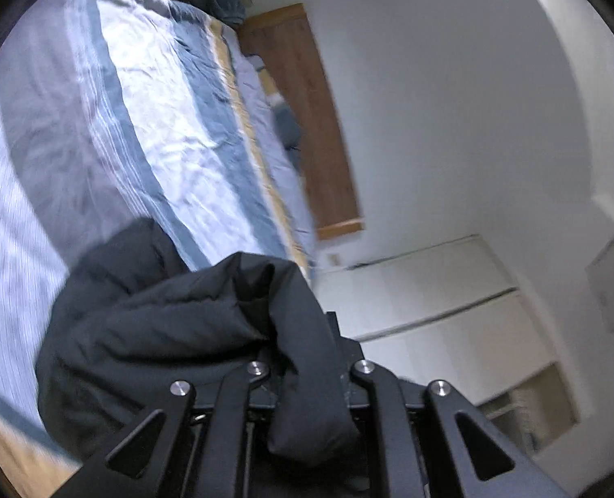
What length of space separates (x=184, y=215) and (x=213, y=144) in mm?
320

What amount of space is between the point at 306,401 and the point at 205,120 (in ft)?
2.58

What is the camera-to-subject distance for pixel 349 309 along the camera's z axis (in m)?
2.11

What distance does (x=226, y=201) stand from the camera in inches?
28.23

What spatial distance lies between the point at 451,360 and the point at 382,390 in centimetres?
190.9

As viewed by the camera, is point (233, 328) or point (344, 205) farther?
point (344, 205)

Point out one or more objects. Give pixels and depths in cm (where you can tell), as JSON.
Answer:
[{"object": "dark padded jacket", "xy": [160, 317]}, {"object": "wooden headboard", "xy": [314, 118], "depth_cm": 145.1}, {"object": "bed", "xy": [160, 134], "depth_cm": 42.3}]

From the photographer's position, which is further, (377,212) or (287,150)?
(377,212)

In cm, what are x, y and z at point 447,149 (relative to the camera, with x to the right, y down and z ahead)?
(108.8, -78.1, 164.7)

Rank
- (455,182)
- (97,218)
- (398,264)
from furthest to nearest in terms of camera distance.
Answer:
(398,264) → (455,182) → (97,218)

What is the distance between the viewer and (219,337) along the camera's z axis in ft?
0.40

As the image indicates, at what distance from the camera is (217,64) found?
0.78 meters

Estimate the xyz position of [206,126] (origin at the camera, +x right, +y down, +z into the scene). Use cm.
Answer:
(-30.0, -36.9, 65.0)

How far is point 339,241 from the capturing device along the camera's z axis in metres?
2.16

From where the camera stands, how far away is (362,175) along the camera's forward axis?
5.810 ft

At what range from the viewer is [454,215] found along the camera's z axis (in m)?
2.06

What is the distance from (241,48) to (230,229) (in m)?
1.20

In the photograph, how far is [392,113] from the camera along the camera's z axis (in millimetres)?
1473
